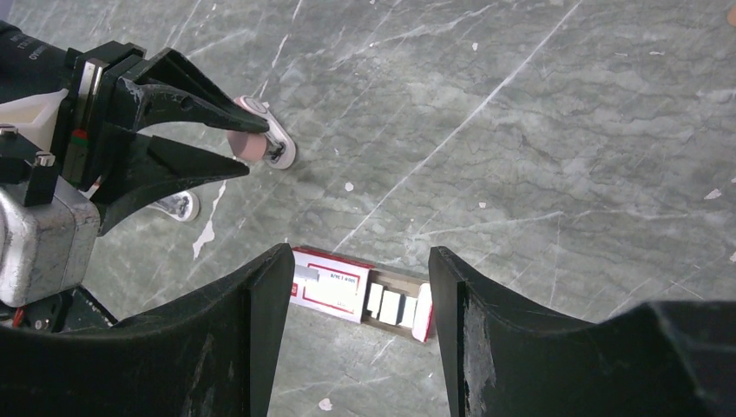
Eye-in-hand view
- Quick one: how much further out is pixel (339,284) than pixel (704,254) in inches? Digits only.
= 2.7
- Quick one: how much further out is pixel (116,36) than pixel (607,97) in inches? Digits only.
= 8.0
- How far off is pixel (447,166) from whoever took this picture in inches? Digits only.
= 10.0
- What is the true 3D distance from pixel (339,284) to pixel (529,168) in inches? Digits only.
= 5.8
